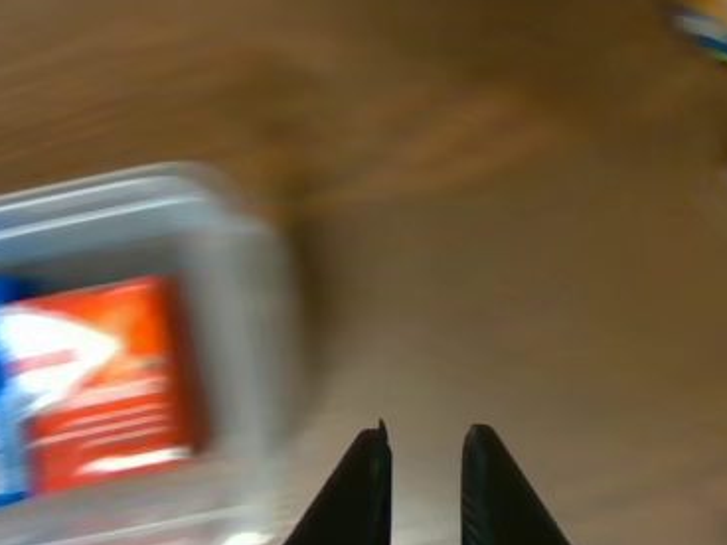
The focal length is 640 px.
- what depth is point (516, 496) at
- About 7.1 cm.
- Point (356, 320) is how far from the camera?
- About 30.6 cm.
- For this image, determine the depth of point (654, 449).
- About 28.3 cm.
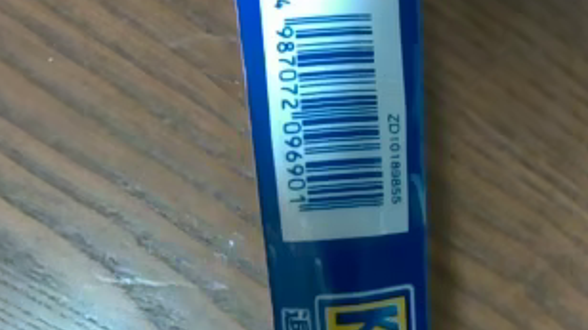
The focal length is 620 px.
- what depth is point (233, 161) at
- About 18.8 cm.
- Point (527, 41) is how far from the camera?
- About 19.2 cm.
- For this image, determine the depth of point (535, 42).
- About 19.2 cm.
